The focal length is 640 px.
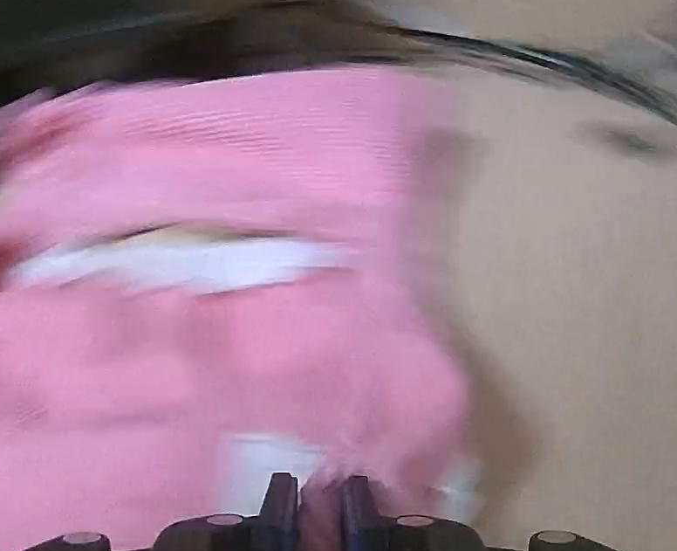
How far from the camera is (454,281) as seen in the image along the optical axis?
289 mm

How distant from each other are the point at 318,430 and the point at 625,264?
0.170m

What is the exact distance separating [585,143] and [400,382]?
234 millimetres

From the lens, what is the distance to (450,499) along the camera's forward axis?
0.198m

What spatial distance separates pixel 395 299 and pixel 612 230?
12.9 cm

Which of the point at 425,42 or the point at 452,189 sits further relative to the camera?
the point at 425,42

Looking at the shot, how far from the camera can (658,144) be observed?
373 millimetres

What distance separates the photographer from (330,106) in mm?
326

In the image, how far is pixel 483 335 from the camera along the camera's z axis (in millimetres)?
262

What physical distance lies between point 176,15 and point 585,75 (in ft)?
0.986

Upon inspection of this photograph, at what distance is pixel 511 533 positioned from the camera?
18.6 centimetres

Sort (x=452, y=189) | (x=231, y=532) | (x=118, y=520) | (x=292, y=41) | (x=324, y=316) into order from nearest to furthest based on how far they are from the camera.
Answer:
(x=231, y=532) < (x=118, y=520) < (x=324, y=316) < (x=452, y=189) < (x=292, y=41)

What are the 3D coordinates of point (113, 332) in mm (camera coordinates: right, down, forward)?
(-97, 23, 269)

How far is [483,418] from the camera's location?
0.228m

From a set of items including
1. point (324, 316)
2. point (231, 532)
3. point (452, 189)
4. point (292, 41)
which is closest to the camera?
point (231, 532)

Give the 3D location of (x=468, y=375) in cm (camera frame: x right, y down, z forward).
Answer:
(5.0, 3.8, 24.5)

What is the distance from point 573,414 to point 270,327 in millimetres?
123

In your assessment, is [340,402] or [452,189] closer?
[340,402]

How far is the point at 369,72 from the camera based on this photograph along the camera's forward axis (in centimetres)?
33.6

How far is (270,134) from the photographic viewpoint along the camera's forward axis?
333 millimetres

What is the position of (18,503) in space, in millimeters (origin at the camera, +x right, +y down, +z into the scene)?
(-116, 81, 205)

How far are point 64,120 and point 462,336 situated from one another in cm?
26.1

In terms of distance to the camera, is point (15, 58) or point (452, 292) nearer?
point (452, 292)
